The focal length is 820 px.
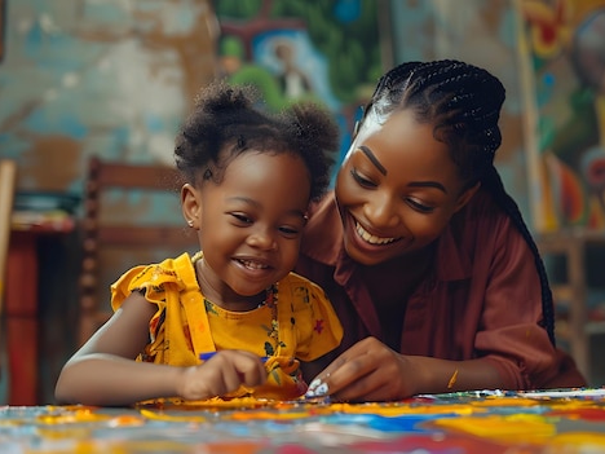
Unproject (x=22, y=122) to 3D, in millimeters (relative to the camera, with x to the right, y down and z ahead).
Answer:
(-1159, -434, 3450)

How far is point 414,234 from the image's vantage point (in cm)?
133

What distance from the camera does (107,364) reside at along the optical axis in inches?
39.9

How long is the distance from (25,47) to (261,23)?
1001mm

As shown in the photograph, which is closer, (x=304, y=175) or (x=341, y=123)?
(x=304, y=175)

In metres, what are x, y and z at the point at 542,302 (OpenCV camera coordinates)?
(0.43, 0.14, 1.47)

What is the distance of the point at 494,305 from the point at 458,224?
0.18m

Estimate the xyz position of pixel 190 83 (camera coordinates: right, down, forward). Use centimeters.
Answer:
(-49, -62, 360)

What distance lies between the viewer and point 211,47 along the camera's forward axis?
142 inches

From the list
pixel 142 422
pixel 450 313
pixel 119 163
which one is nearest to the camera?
pixel 142 422

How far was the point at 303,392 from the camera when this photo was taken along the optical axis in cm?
125

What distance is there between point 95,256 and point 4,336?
0.56 meters

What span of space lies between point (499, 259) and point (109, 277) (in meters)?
2.30

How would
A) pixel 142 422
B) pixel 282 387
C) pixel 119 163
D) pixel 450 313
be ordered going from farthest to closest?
pixel 119 163 > pixel 450 313 > pixel 282 387 > pixel 142 422

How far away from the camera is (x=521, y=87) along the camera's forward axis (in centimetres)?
377

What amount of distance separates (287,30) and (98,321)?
152 centimetres

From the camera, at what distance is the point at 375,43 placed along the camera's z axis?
3.71 metres

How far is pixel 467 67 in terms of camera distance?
1.43 metres

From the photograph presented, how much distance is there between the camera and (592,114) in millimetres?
3683

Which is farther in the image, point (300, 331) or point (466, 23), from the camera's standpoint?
point (466, 23)

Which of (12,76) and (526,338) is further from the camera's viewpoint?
(12,76)

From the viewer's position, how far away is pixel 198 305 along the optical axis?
1242 mm

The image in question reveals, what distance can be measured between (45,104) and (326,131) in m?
2.40
